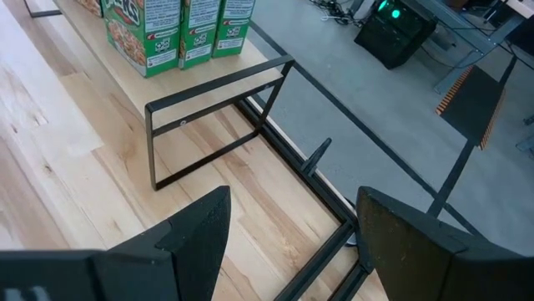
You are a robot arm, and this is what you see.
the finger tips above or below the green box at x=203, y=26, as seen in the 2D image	below
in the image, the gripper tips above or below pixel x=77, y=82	below
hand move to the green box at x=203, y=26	left 8.5 centimeters / up 8.1 centimeters / forward 22.9 centimeters
